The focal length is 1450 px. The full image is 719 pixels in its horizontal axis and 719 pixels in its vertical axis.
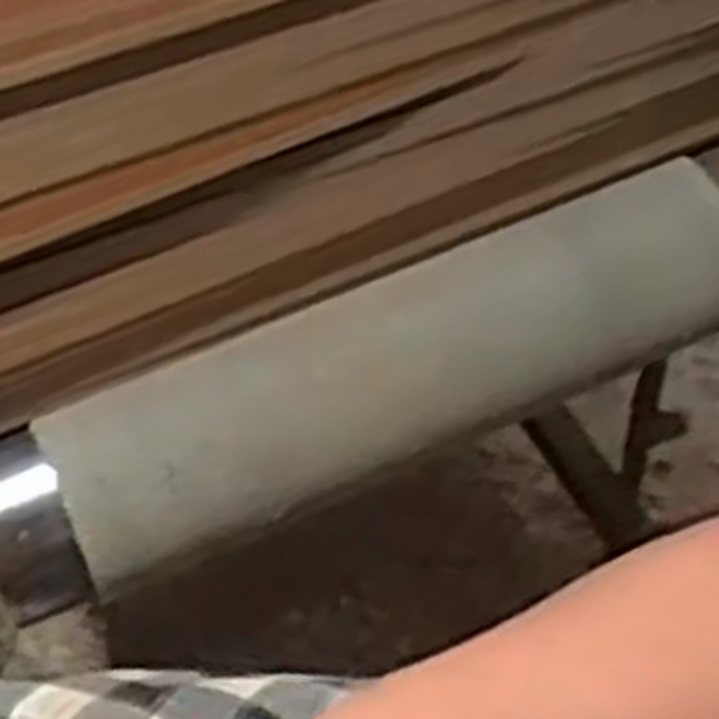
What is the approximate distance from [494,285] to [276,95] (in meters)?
0.19

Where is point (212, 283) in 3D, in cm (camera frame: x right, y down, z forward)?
(-7.5, -3.9, 73.1)

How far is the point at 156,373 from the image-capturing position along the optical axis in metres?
0.74

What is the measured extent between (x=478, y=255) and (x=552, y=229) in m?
0.05

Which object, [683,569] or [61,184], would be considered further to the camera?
[61,184]

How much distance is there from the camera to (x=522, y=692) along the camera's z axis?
17.00 inches

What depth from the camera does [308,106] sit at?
2.281 feet

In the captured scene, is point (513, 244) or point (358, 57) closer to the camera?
point (358, 57)

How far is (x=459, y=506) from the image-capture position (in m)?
1.54

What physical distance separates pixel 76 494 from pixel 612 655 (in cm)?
34.6

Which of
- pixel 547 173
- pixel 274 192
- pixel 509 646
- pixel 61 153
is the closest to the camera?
pixel 509 646

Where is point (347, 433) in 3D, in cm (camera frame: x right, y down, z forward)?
(-0.7, 3.9, 77.5)

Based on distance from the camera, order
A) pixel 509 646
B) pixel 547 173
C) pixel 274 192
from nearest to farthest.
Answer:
pixel 509 646, pixel 274 192, pixel 547 173

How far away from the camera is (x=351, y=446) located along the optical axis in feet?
2.55

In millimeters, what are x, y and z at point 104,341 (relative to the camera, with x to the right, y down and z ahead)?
(-128, -9, 720)

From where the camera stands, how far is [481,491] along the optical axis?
1550mm

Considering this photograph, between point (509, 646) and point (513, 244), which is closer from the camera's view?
point (509, 646)

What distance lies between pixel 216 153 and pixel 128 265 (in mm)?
71

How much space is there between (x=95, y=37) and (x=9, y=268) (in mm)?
120

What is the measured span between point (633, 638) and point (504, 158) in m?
0.39

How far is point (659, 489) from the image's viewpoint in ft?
5.23

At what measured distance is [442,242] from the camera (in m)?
0.79

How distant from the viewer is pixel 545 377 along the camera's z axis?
0.81 meters
